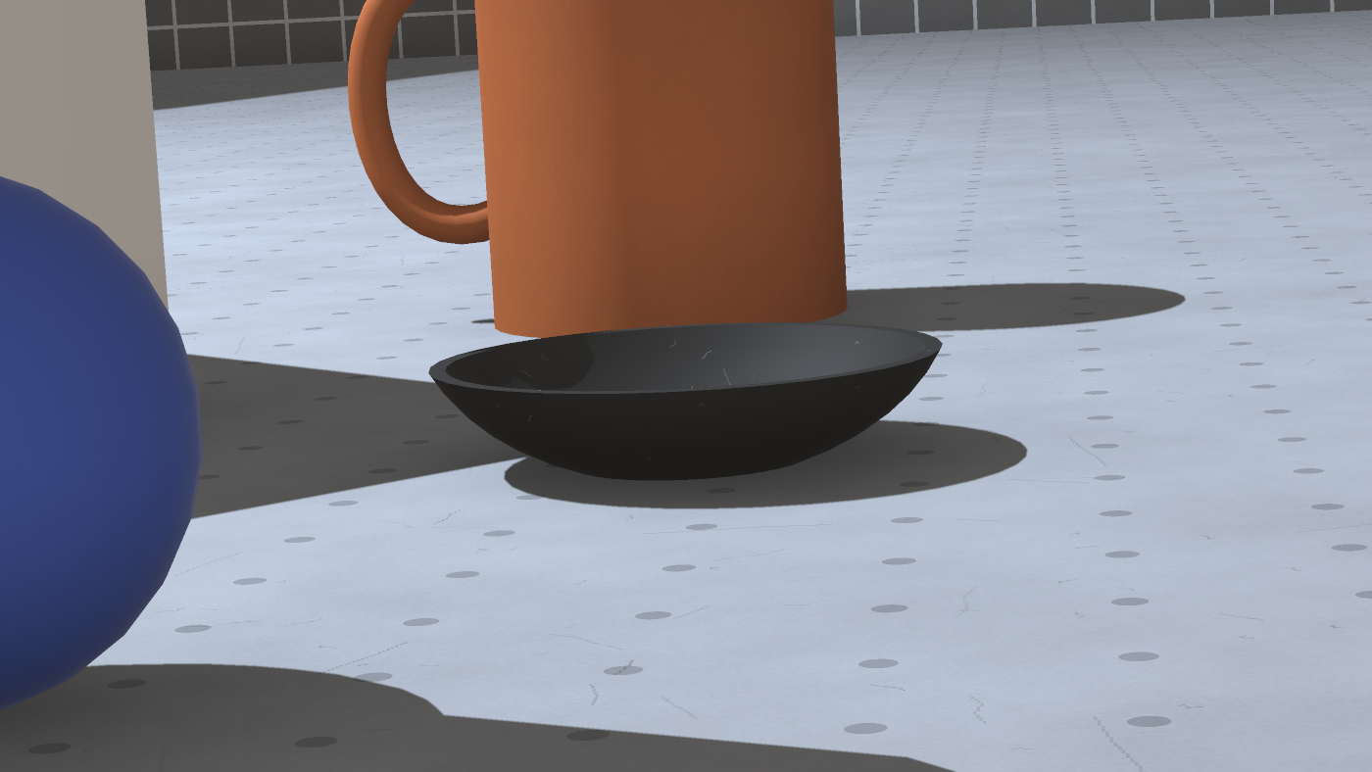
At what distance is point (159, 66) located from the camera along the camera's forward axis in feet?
10.607

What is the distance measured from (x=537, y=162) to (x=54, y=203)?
369mm

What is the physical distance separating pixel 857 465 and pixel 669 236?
0.204 meters

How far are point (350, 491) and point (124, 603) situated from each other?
0.170 metres

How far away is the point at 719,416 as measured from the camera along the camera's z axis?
1.709ft

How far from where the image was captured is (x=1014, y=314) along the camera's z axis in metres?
0.756

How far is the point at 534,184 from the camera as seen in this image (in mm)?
754

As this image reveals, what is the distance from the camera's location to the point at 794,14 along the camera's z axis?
2.467ft

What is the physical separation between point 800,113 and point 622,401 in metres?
0.250

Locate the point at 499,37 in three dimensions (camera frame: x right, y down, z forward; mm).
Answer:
(-46, -85, 758)

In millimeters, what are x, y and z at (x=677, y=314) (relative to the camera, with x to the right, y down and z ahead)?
(-2, -17, 747)

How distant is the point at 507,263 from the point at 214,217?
1.487 feet

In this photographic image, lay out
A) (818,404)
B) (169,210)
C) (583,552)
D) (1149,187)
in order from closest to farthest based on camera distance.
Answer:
(583,552)
(818,404)
(1149,187)
(169,210)

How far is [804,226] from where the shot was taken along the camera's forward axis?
0.759 m

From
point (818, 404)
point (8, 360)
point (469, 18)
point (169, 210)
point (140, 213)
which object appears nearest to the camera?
point (8, 360)

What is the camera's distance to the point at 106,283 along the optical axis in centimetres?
37.8

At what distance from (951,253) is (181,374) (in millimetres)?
546

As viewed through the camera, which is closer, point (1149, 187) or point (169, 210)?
point (1149, 187)

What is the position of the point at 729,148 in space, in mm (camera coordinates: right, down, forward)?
(10, -57, 744)

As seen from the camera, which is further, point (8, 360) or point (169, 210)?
point (169, 210)

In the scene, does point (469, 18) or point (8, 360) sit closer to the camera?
point (8, 360)

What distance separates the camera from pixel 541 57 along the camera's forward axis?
0.747 metres

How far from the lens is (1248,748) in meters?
0.347
